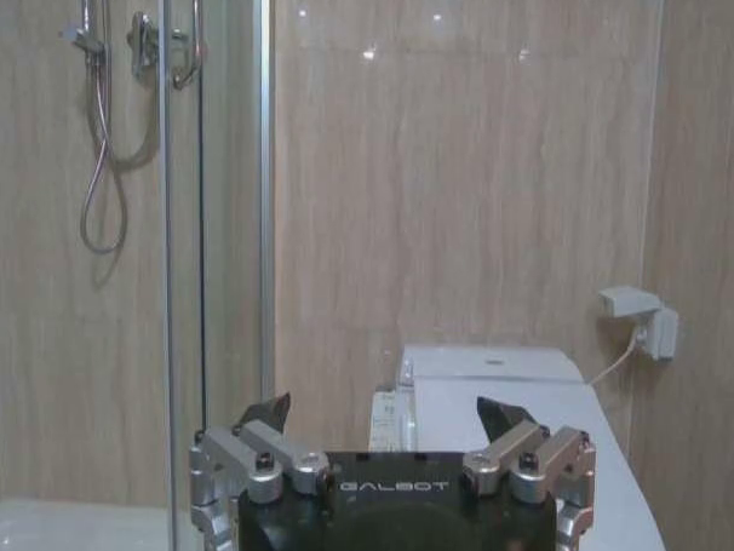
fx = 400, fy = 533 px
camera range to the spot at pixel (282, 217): 103.0 centimetres
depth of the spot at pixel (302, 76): 103.4 centimetres
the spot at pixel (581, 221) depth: 100.1 centimetres
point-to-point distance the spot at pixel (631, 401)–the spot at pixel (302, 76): 105.3 centimetres
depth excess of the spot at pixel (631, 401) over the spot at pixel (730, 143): 16.4 centimetres
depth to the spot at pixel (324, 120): 103.3 centimetres
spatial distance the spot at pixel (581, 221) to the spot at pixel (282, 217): 77.4 centimetres
